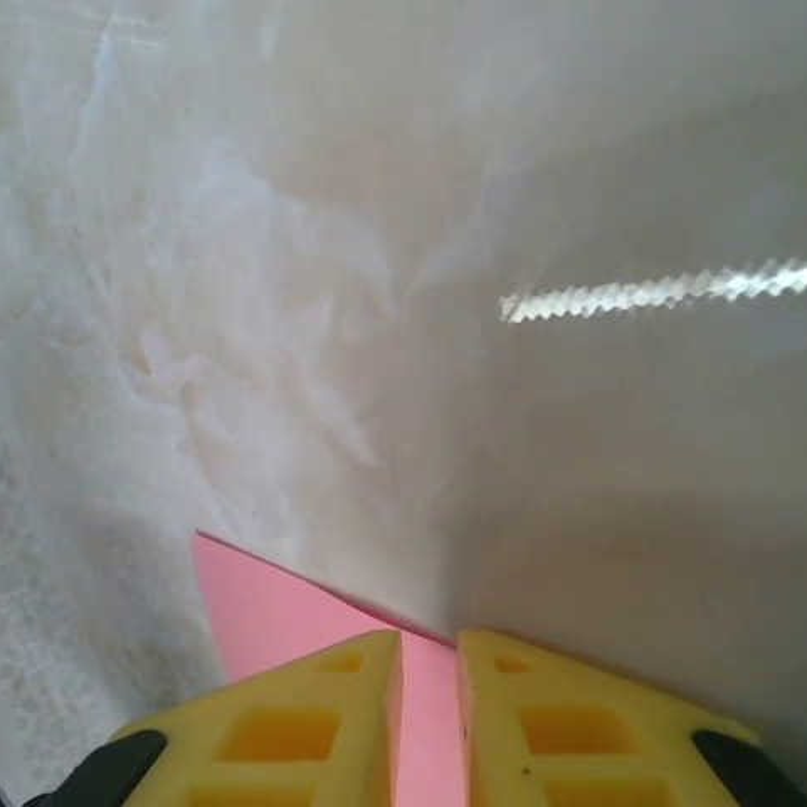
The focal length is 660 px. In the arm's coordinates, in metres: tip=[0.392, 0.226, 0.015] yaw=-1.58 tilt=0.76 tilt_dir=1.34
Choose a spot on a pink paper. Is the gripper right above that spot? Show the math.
Pink paper: pixel (271, 617)
Going straight down, the gripper lands at: (458, 641)
Offset right in the picture ≈ -0.050 m
Offset up in the picture ≈ -0.018 m, ignoring height (the point only appears above the landing spot because of the viewpoint)
Picture right, in the arm's axes = (cos(yaw), sin(yaw)) = (cos(-1.58), sin(-1.58)) = (-0.009, -1.000)
Picture up, in the arm's axes = (-sin(yaw), cos(yaw)) = (1.000, -0.009)
Move = offset right × picture right + offset up × picture up = -0.050 × (-0.009, -1.000) + (-0.018) × (1.000, -0.009) = (-0.018, 0.050) m
Target = tip + move = (0.392, 0.226) + (-0.018, 0.050) = (0.374, 0.276) m
Length of the move = √((-0.018)² + 0.050²) = 0.053 m
Lined up (within 0.02 m)? 0.053 ≥ 0.02, so no
